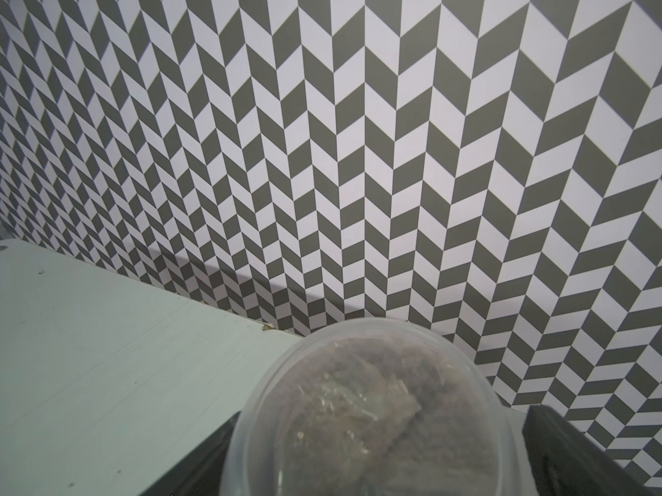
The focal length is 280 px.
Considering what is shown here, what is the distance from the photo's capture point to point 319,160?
25.8cm

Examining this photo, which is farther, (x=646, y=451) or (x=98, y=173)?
(x=98, y=173)

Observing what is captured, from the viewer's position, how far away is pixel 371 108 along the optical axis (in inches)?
8.57

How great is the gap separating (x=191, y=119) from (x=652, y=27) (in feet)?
1.154

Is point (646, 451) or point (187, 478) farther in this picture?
point (646, 451)

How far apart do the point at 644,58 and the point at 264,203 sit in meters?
0.306

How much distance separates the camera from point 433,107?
0.644 ft

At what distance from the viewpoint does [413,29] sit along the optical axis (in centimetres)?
18.4

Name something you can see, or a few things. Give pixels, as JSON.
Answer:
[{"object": "clear tub", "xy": [370, 420]}]

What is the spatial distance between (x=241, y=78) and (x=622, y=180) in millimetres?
301

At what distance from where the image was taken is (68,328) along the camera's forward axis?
0.213m

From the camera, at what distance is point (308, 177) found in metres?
0.271

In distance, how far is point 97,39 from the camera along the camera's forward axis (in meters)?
0.305

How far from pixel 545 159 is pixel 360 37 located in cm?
15.4

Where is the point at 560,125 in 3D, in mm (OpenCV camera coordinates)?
(152, -76, 164)

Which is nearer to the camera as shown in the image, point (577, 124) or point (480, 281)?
point (577, 124)

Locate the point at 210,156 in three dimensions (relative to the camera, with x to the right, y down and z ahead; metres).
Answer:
(-0.119, -0.088, 0.311)

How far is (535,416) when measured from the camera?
7.4cm
